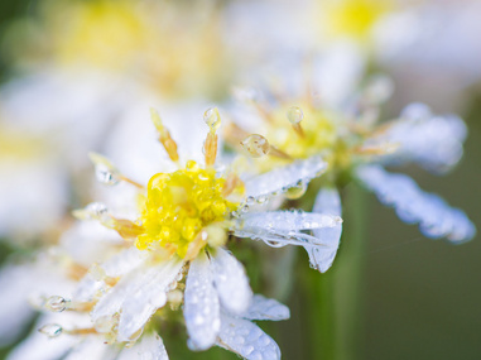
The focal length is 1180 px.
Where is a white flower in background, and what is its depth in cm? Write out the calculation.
Position in the image: (345, 133)
Endpoints: (231, 110), (458, 158)
Apparent size = sqrt((458 - 231)**2 + (158 - 110)**2) = 232 px
Actual size ~ 1.4 cm
Distance from the camera = focal length * actual size / apparent size = 1180 * 1.4 / 232 = 7.1 cm
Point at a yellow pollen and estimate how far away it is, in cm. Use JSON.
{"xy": [182, 209], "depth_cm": 6.3}
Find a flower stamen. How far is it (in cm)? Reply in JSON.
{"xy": [164, 137], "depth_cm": 6.6}
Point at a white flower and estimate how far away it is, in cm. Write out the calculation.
Position in the image: (201, 239)
Endpoints: (95, 317), (320, 158)
Apparent size = sqrt((320 - 95)**2 + (317 - 158)**2) = 276 px
Actual size ~ 1.4 cm
Distance from the camera = focal length * actual size / apparent size = 1180 * 1.4 / 276 = 6.0 cm
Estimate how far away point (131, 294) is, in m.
0.059
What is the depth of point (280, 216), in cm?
6.0
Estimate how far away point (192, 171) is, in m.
0.065
